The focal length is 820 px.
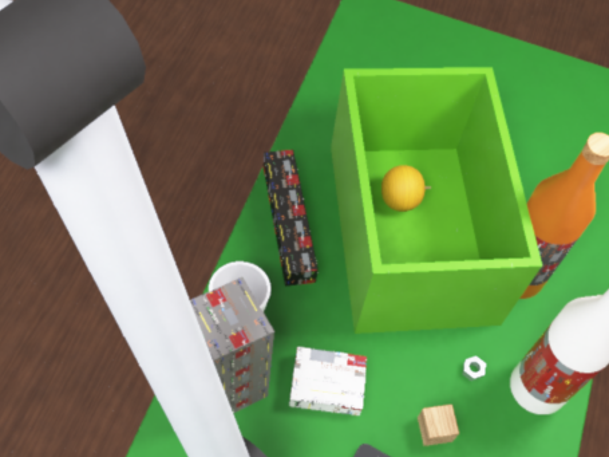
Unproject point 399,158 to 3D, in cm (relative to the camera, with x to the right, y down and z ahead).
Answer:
(14.1, -10.3, 121.9)

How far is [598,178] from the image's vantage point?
1.231 meters

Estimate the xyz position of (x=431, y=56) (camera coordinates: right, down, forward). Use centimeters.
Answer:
(20.5, -27.5, 133.0)

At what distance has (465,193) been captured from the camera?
3.921ft

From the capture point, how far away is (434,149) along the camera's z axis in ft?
4.041

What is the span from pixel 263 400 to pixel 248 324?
0.204 meters

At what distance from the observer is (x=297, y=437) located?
99.6 cm

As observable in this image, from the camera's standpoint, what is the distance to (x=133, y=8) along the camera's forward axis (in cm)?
247.2

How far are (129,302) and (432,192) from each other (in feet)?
2.422

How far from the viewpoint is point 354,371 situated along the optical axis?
101.5 cm

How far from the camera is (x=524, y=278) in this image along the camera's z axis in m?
0.972

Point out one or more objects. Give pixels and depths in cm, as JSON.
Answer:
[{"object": "bottle", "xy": [577, 345], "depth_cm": 87.2}, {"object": "cube", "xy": [438, 425], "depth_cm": 97.8}, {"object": "box", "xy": [237, 341], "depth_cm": 83.8}]

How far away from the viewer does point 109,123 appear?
0.430m

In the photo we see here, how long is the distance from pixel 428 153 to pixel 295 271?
0.996ft

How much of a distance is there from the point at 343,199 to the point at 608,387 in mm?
1161
